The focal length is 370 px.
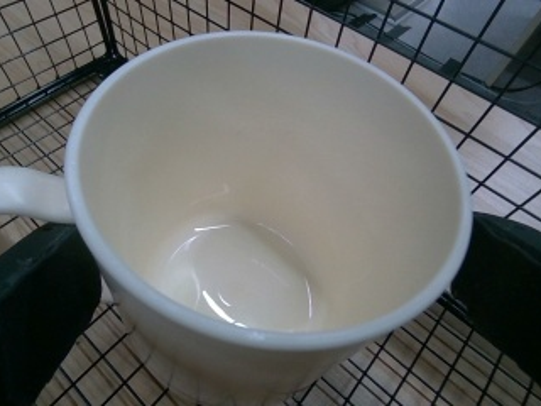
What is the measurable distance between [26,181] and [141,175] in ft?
0.102

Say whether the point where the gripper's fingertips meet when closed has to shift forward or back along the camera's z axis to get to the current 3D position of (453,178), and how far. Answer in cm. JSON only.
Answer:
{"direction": "back", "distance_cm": 3.3}

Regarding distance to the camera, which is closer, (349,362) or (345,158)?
(345,158)

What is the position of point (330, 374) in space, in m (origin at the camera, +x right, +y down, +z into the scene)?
(0.023, 0.067, 0.145)

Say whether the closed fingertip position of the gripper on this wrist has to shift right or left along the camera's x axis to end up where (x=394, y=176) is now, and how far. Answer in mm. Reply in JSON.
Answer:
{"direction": "right", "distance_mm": 31}

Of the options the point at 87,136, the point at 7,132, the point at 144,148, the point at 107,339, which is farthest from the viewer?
the point at 7,132

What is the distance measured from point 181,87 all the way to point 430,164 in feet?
0.216

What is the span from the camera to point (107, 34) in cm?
22.0

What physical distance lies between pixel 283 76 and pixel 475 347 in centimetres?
13.9

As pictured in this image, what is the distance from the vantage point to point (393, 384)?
0.149 m

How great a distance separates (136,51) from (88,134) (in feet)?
0.624

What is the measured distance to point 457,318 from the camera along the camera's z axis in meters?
0.167

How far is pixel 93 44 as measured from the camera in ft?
0.798

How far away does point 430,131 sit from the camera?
0.086 meters

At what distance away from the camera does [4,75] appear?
0.725 ft

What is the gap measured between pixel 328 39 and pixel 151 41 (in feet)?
0.422

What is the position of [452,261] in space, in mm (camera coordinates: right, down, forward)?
(32, 10, 66)

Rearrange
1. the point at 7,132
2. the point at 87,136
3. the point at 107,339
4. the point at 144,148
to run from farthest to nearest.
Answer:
the point at 7,132 > the point at 107,339 > the point at 144,148 > the point at 87,136

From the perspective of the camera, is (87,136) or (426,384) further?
(426,384)

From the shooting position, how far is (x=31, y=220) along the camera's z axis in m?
0.170

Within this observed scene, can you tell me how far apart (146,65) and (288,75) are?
1.54 inches

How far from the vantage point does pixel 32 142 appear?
0.192 meters

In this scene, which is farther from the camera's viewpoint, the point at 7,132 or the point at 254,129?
the point at 7,132

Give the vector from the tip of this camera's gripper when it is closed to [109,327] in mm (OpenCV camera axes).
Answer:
(-67, 45, 34)

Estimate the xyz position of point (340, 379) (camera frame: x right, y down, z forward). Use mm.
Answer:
(27, 69, 145)

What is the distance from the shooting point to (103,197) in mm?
80

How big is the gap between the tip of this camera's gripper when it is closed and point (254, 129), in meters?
0.031
